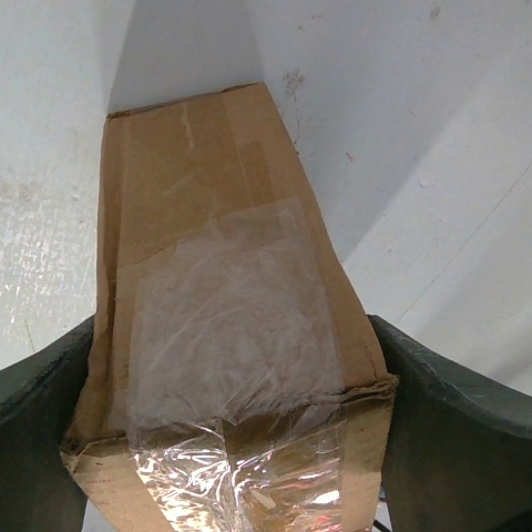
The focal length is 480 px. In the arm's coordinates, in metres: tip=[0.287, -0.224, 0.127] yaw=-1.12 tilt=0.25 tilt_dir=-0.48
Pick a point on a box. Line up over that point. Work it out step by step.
Box: pixel (238, 388)
Where the gripper would land: (239, 323)
Error right in the image ≈ -0.008 m
Error up in the image ≈ 0.025 m, ignoring height (the point only appears below the landing spot because of the viewpoint)
Image right, in the arm's axes = (cos(yaw), sin(yaw)) = (cos(-1.12), sin(-1.12)) = (0.436, -0.900)
Image up, in the arm's axes = (-sin(yaw), cos(yaw)) = (0.900, 0.436)
Move = error right × image right + error up × image up = -0.008 × (0.436, -0.900) + 0.025 × (0.900, 0.436) = (0.019, 0.018) m
Target = tip + move = (0.287, -0.224) + (0.019, 0.018) = (0.306, -0.206) m
Distance to move = √(0.019² + 0.018²) = 0.026 m
Already lined up (within 0.02 m)? 0.026 ≥ 0.02, so no
